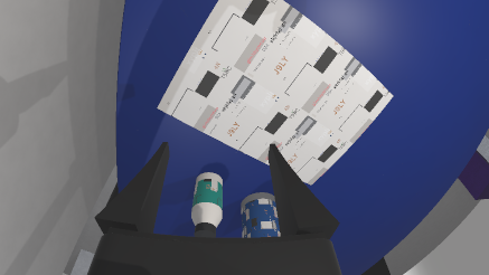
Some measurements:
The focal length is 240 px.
Give the fingertip-relative position of the surface at 206,59, gripper frame.
0.7 inches left, 0.8 inches up, 6.0 inches forward
Give the fingertip-relative position of the bottle @ 207,205, gripper frame.
0.6 inches left, 6.6 inches down, 3.3 inches forward
Give the fingertip-relative position of the surface at 426,7, gripper frame.
12.1 inches right, 5.0 inches up, 5.9 inches forward
what's the forward distance to the sheet of paper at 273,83 from the fingertips along the gripper's axis
6.0 inches
Looking at the image, how far left or right of the fingertips is the sheet of paper?
2.8 inches right
